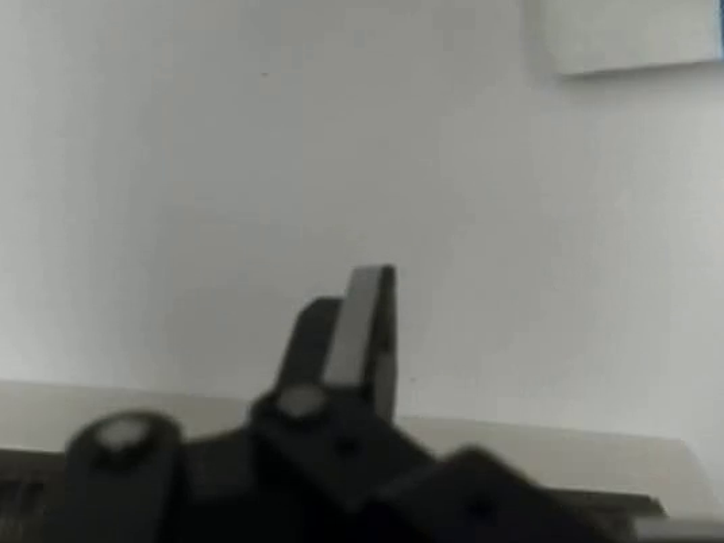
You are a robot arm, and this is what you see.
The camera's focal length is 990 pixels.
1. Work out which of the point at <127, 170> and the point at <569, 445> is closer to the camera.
Should be the point at <127, 170>.
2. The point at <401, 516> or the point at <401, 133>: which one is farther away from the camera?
The point at <401, 133> is farther.
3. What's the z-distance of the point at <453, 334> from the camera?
About 18.0 inches from the camera.
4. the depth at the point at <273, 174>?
Maybe 16.4 inches.
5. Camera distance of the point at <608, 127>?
Approximately 16.4 inches.
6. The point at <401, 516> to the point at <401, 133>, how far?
It comes to 13.0 inches.
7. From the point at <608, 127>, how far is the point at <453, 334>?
Around 4.6 inches, point to point.
